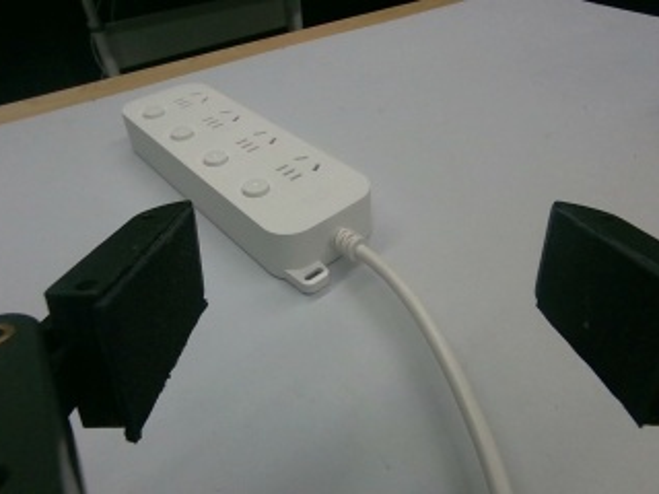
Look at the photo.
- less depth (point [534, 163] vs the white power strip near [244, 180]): the white power strip near [244, 180]
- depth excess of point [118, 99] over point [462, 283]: 181 mm
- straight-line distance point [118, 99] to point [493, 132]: 328 mm
